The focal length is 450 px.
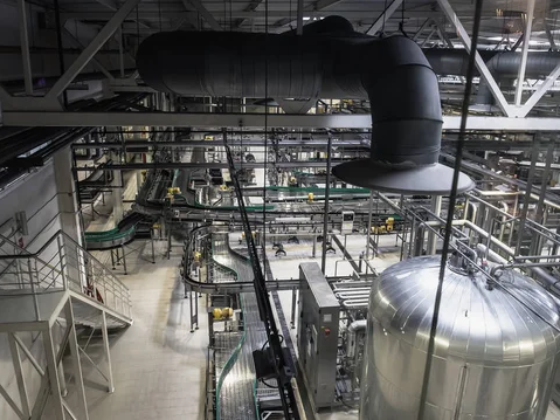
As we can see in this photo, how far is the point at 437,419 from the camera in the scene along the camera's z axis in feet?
12.5

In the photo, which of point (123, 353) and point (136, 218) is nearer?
point (123, 353)

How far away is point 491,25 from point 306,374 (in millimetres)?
6603

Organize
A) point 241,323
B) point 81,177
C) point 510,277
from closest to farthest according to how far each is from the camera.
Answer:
1. point 510,277
2. point 241,323
3. point 81,177

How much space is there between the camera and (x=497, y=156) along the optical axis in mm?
9095

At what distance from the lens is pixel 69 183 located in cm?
880

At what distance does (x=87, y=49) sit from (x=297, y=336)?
20.2ft

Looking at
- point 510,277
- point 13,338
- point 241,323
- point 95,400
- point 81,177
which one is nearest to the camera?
point 510,277

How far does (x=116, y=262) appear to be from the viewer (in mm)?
11823

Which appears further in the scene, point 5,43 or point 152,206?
point 152,206

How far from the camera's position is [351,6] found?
6790 millimetres

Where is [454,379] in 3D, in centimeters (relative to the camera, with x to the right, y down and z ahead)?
(147, 143, 368)

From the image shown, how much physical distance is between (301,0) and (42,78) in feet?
14.8

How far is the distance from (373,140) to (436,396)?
239 centimetres

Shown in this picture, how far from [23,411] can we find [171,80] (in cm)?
521

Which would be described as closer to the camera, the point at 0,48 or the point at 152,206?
the point at 0,48

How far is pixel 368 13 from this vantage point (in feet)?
24.4

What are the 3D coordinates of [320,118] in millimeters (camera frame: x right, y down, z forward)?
(408, -904, 4431)

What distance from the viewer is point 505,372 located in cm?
358

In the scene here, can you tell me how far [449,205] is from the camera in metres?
1.02

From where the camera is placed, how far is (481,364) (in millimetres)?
3590

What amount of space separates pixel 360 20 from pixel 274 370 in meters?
7.65

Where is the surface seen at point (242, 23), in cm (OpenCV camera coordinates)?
(-77, -384, 935)
